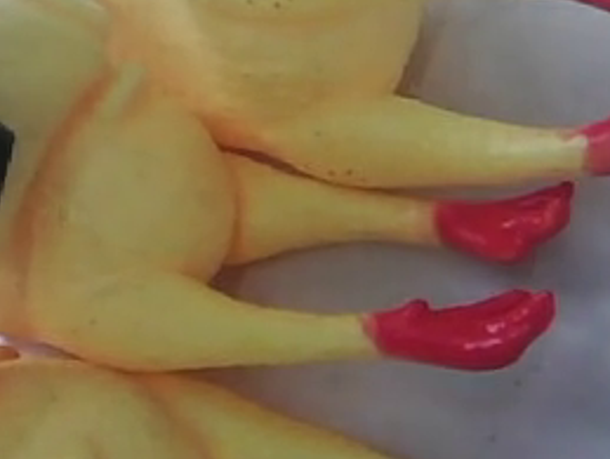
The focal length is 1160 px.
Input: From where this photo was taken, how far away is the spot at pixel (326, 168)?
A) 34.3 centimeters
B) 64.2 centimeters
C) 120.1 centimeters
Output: A)
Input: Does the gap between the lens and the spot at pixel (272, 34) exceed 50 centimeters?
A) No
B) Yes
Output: A)
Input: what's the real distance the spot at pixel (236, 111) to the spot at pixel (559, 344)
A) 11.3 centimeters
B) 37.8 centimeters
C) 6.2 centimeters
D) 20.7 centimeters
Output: A)
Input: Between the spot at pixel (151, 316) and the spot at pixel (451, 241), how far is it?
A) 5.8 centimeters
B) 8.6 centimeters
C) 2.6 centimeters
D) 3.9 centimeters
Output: B)
